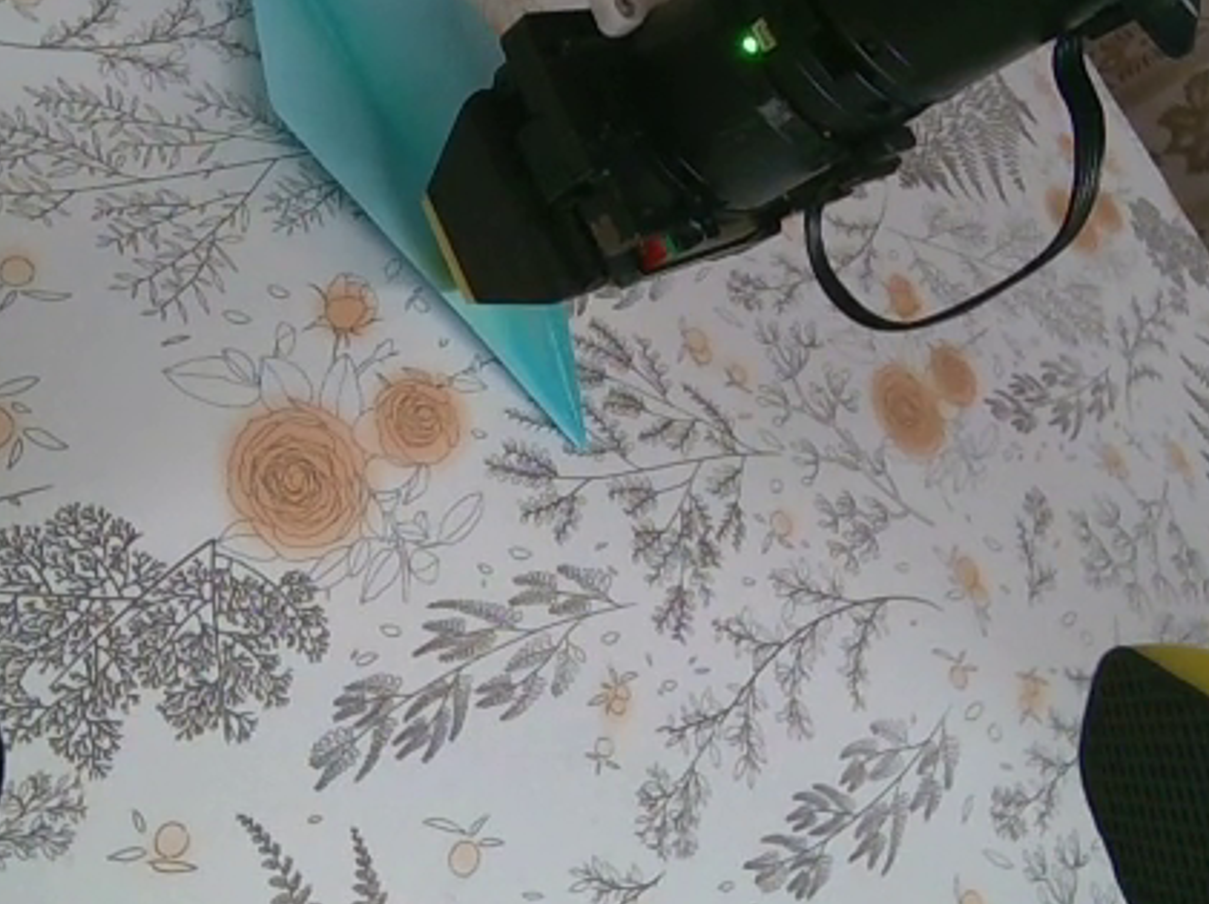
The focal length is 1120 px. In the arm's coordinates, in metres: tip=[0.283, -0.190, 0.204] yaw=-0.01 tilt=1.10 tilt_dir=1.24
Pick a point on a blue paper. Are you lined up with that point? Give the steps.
Blue paper: pixel (374, 50)
Going straight down, the gripper lands at: (65, 875)
Offset right in the picture ≈ 0.045 m
Offset up in the picture ≈ 0.235 m
Picture right, in the arm's axes = (cos(yaw), sin(yaw)) = (cos(-0.01), sin(-0.01)) = (1.000, -0.010)
Picture up, in the arm's axes = (-sin(yaw), cos(yaw)) = (0.010, 1.000)
Move = offset right × picture right + offset up × picture up = 0.045 × (1.000, -0.010) + 0.235 × (0.010, 1.000) = (0.047, 0.235) m
Target = tip + move = (0.283, -0.190) + (0.047, 0.235) = (0.330, 0.045) m
Length of the move = √(0.047² + 0.235²) = 0.240 m
Lined up (within 0.02 m)? 0.240 ≥ 0.02, so no
